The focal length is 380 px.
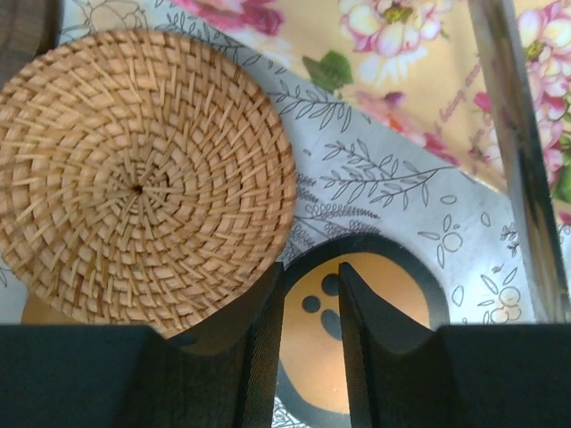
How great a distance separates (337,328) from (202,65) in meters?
0.113

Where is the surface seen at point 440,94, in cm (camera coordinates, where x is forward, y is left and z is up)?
(13.6, -5.7, 4.4)

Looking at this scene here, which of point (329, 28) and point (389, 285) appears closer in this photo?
point (329, 28)

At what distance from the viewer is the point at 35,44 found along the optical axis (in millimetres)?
134

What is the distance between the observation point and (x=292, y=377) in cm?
16.5

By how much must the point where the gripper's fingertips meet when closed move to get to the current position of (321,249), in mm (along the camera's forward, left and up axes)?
(4, -4, 6)

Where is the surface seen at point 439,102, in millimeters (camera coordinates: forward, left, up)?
(136, -57, 41)

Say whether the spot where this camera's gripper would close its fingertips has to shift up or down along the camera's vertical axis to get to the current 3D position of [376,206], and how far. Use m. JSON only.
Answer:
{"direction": "up", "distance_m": 0.023}

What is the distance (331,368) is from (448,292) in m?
0.060

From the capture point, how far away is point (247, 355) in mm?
66

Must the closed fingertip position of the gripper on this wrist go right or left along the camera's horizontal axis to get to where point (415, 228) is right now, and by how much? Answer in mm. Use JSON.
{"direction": "right", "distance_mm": 42}

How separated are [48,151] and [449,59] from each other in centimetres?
14.3

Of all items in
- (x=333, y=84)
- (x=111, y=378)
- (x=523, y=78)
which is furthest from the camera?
(x=333, y=84)

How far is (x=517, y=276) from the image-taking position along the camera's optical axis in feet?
0.502

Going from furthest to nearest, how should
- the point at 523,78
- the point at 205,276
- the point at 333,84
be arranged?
the point at 205,276 → the point at 333,84 → the point at 523,78

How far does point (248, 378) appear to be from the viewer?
0.066 metres

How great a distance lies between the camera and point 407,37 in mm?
132

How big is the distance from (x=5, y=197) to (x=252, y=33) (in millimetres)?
99

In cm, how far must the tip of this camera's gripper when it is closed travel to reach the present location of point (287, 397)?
6.4

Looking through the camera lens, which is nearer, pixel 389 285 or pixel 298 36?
pixel 298 36

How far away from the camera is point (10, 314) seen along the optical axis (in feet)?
0.536

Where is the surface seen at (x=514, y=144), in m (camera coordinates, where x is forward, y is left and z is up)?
(0.105, -0.066, 0.020)

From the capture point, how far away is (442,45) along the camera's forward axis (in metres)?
0.132

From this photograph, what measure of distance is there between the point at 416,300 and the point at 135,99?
13.1 cm

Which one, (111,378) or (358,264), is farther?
(358,264)

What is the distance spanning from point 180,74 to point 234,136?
0.026 m

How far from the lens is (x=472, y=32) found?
130 millimetres
